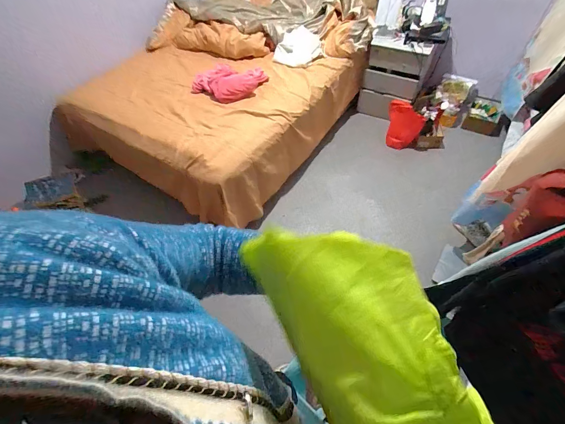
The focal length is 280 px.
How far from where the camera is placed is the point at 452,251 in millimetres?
1474

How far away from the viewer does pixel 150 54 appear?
1.967 metres

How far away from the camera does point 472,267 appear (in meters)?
0.761

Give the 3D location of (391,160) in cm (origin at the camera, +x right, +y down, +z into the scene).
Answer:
(72.0, -33.6, 185.1)

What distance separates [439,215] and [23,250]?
6.016ft

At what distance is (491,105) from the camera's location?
1.925 metres

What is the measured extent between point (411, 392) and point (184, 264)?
0.268m

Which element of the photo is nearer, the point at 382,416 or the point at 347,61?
the point at 382,416

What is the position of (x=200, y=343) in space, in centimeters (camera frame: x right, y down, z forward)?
(-7.1, 11.4, 24.4)

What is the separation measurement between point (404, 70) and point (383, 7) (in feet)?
1.318

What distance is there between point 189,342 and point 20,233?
0.150m

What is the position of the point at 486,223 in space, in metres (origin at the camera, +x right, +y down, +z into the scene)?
(1.007, 0.059, 1.390)

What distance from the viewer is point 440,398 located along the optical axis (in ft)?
0.737

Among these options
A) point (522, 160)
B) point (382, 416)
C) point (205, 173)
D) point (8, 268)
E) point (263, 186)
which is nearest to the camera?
point (8, 268)

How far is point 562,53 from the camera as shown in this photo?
4.493 feet

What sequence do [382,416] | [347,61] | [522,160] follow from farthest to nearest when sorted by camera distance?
[347,61], [522,160], [382,416]

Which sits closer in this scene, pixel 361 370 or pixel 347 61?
pixel 361 370

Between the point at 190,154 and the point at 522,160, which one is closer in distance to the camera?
the point at 522,160

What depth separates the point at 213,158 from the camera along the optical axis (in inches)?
54.12

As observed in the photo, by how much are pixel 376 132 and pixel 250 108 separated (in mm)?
924

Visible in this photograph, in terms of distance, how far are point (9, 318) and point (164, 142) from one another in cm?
149.8

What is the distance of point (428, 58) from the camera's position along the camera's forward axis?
1.706 m

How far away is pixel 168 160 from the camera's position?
1426 mm
